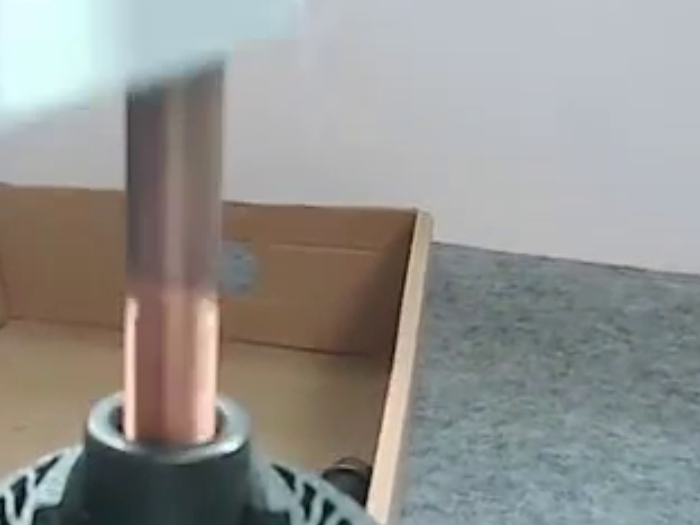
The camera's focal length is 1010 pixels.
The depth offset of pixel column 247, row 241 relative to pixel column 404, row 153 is -3.3 inches.
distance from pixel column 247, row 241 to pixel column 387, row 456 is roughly 6.2 inches
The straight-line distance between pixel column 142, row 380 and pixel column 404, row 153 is 14.8 inches.
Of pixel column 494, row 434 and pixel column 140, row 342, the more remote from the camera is pixel column 494, row 434.
